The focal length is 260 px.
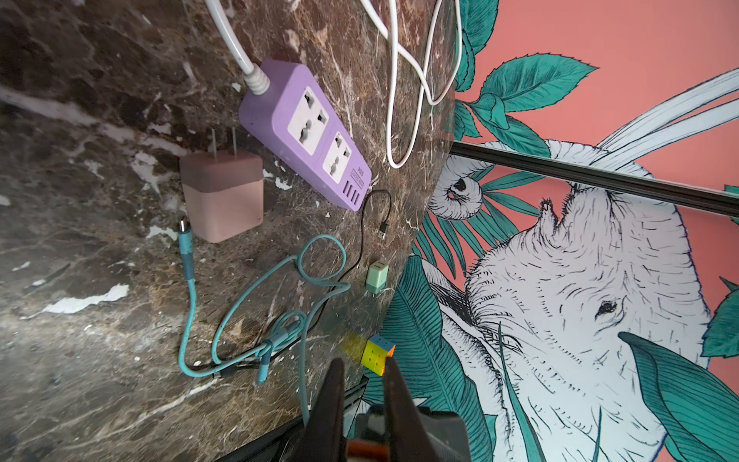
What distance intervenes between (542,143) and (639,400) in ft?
1.961

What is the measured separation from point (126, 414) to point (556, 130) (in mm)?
897

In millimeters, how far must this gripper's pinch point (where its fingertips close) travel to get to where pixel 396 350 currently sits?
707

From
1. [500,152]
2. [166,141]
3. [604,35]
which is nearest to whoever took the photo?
[166,141]

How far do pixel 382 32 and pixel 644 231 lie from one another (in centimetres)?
81.7

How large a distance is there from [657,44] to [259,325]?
740 mm

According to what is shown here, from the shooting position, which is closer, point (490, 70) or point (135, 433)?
point (135, 433)

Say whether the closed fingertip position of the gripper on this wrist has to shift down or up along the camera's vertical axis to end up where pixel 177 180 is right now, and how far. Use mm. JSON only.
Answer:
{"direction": "up", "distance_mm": 74}

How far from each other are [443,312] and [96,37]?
30.56 inches

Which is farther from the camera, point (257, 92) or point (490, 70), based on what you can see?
point (490, 70)

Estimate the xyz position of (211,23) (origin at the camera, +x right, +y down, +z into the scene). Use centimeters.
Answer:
(-8.3, -10.4, 14.3)

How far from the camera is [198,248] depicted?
17.5 cm

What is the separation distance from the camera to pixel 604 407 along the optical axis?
566 mm

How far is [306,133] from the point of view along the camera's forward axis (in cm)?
19.1

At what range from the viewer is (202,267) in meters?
0.181

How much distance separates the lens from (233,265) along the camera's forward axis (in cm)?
20.4

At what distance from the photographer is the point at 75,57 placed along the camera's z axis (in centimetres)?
10.4

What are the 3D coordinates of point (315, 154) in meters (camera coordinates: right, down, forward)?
(-0.037, -0.051, 0.203)

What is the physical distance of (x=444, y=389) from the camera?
0.670 meters

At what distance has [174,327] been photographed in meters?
0.176

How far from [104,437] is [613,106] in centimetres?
88.7

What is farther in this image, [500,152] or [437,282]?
[500,152]

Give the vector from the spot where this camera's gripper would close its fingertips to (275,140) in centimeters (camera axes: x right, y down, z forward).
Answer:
(-5.8, -10.3, 7.8)

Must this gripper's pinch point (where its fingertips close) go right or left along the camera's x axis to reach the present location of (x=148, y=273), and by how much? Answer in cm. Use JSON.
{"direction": "left", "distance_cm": 12.6}

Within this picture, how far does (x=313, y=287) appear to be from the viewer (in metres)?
0.323

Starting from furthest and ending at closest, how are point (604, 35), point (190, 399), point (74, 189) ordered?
point (604, 35) → point (190, 399) → point (74, 189)

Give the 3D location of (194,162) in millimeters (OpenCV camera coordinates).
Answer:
(-91, -31, 141)
